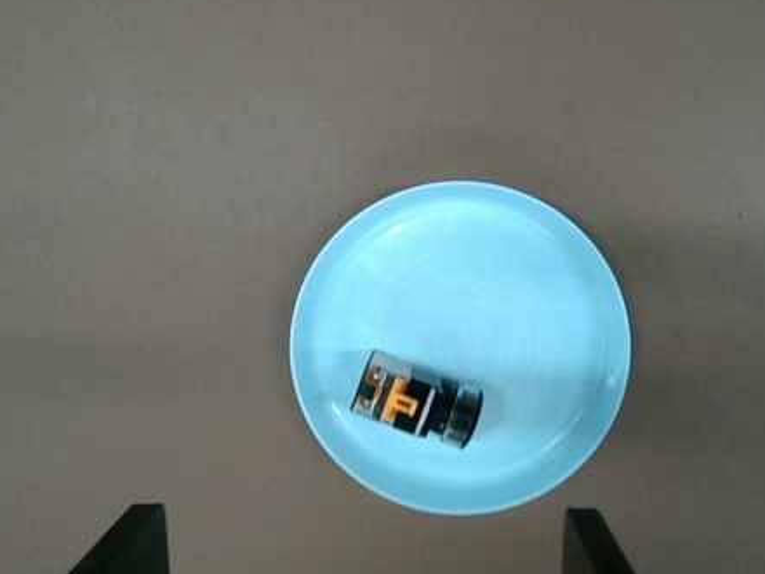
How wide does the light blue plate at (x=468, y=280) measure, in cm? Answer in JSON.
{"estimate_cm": 18.7}
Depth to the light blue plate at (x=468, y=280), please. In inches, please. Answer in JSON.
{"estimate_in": 14.9}
